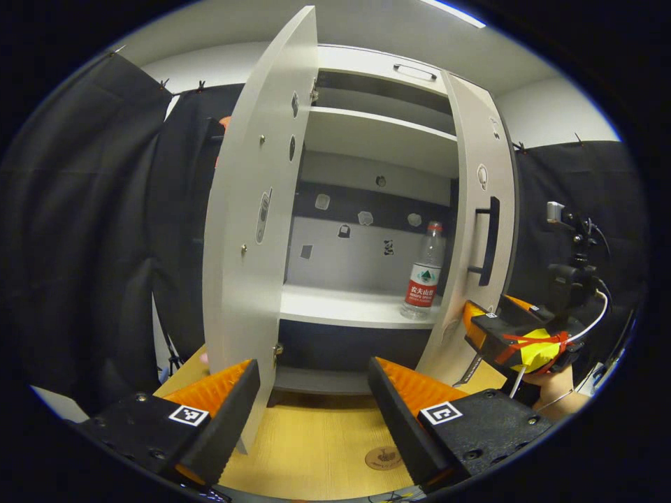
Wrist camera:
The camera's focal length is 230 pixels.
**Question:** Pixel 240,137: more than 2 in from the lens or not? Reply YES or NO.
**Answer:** YES

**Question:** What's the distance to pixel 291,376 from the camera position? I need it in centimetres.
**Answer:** 43.0 cm

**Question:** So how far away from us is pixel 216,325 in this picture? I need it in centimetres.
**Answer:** 12.8 cm

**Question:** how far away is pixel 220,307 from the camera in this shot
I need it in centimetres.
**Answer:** 12.6 cm

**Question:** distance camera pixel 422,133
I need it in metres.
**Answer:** 0.402 m

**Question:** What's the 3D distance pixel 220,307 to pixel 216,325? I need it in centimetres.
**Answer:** 1.7 cm

